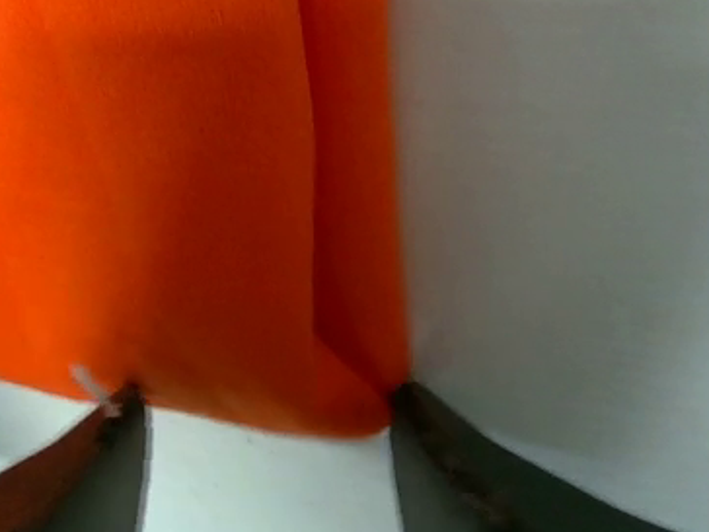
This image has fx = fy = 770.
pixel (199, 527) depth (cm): 21.9
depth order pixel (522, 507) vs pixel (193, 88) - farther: pixel (193, 88)
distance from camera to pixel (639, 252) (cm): 11.2
